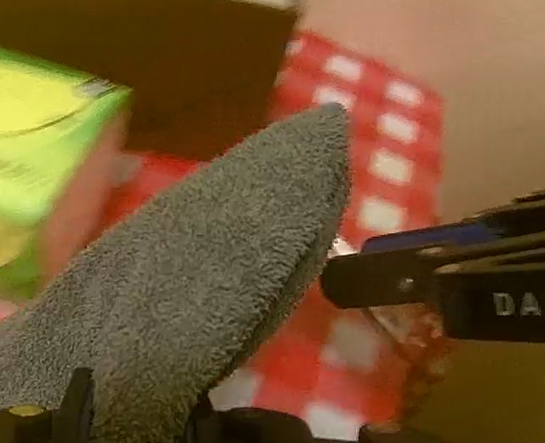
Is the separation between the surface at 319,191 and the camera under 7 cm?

nope

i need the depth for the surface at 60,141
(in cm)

approx. 25.6 cm

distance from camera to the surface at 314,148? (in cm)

approx. 15.8 cm

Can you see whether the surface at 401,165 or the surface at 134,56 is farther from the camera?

the surface at 401,165

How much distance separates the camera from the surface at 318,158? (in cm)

approx. 15.6 cm

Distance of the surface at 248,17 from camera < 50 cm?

yep

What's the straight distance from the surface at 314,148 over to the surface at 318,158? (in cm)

approx. 0.3 cm

